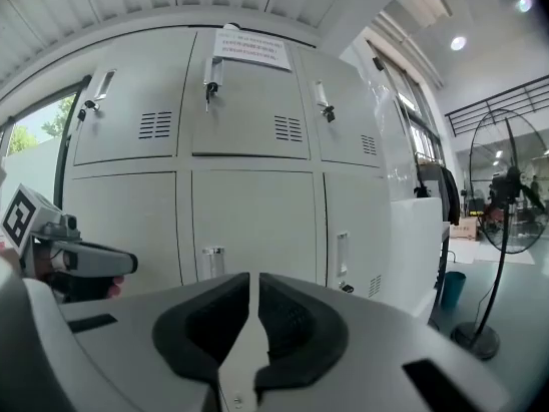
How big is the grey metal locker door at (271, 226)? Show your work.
True size ≈ 25.5 cm
Opposite edges: (193, 226), (315, 226)
Size in pixels = 315 - 193 = 122 px
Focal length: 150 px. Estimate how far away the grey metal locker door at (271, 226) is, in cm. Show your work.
Depth = focal length · true size / size in pixels = 150 · 25.5 / 122 = 31.4 cm
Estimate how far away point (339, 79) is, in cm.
39.3
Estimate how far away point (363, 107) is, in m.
0.410
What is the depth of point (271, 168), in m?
0.313
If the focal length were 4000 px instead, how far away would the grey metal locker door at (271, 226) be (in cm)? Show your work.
Depth = focal length · true size / size in pixels = 4000 · 25.5 / 122 = 836.1 cm
